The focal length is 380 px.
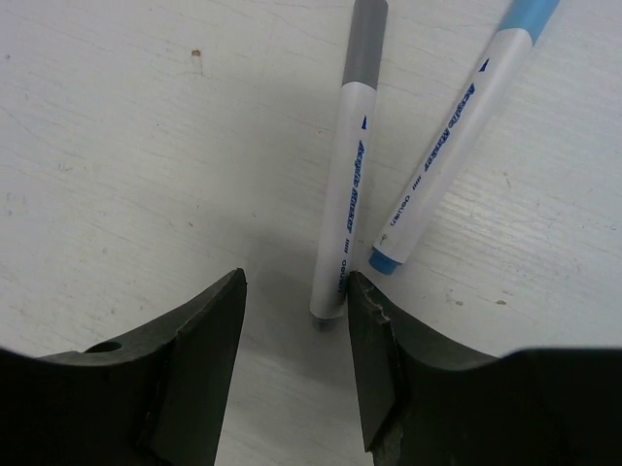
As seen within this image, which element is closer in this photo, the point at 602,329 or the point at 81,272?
the point at 602,329

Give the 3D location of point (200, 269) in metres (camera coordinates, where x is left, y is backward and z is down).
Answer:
(0.046, -0.159, 0.013)

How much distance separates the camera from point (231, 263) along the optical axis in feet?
0.515

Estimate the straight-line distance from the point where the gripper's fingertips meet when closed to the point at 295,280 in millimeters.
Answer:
4

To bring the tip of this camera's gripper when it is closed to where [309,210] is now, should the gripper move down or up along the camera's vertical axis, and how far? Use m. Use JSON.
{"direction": "up", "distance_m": 0.028}

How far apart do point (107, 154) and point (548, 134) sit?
172 millimetres

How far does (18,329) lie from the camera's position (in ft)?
0.585

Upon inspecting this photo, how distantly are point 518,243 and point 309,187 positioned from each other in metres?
0.080

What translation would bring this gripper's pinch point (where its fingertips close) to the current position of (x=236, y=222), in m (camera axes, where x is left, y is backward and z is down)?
(0.024, -0.005, -0.023)

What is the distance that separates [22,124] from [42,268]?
64 millimetres

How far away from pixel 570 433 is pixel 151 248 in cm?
16.0

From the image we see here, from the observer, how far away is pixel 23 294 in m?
0.176

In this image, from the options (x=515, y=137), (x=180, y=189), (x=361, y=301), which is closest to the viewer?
(x=361, y=301)

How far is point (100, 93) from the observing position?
15.8 centimetres

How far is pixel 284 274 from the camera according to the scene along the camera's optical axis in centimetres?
15.4

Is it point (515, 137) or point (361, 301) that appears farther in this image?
point (515, 137)

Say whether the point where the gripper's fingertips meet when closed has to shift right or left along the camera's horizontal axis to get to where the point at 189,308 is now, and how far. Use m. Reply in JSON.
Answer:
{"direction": "left", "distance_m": 0.027}

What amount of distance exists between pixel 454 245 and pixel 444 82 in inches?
2.33

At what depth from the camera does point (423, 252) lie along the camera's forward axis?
0.144m

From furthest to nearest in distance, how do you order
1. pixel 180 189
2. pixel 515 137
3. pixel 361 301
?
pixel 180 189, pixel 515 137, pixel 361 301

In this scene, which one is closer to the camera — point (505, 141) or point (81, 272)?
point (505, 141)

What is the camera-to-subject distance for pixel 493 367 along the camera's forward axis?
0.039m

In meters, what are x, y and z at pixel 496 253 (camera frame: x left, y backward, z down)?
(-0.068, -0.139, 0.006)

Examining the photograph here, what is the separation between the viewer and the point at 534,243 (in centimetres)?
13.7

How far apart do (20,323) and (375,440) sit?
0.177m

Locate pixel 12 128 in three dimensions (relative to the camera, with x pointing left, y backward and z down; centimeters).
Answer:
(13.3, -16.7, -4.9)

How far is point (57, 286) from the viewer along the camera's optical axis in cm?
17.2
